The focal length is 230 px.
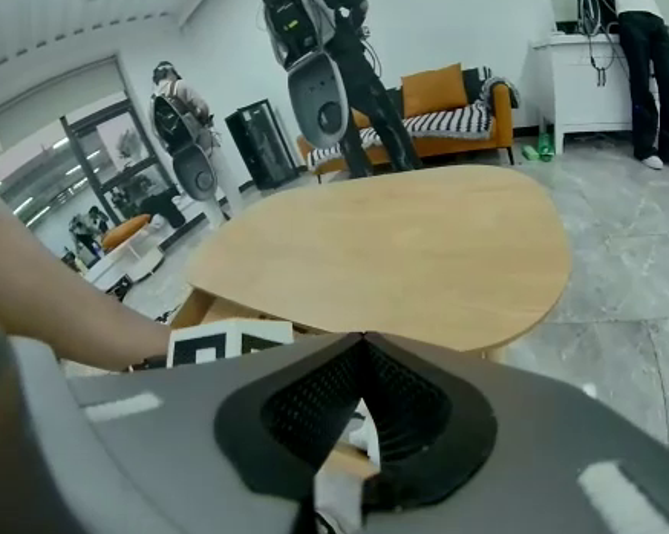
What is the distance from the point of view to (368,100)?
942 mm

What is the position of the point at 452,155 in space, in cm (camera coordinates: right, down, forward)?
(93.3, -87.0, 154.4)

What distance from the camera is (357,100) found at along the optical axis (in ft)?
3.16

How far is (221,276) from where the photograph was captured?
1.747 ft

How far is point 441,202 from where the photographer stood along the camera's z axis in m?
0.41

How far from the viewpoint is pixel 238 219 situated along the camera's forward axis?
81.0 cm

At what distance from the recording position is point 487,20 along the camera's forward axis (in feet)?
2.86

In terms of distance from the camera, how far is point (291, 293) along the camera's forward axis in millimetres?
396

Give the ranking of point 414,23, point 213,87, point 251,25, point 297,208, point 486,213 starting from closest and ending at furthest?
point 486,213, point 297,208, point 414,23, point 251,25, point 213,87

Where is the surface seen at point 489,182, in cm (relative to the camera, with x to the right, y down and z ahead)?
(32.0, -16.6, 39.3)

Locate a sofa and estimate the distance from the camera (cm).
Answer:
[447, 113], 124.3 cm

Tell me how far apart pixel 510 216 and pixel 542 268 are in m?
0.12

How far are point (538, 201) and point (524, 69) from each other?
1.87 meters

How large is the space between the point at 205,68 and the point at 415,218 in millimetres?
3737

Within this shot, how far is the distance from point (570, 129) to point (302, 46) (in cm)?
171.1

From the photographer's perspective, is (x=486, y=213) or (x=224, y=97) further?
(x=224, y=97)

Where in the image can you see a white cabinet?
(591,84)

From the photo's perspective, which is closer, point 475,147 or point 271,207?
point 271,207

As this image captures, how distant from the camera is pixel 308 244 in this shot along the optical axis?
1.611ft
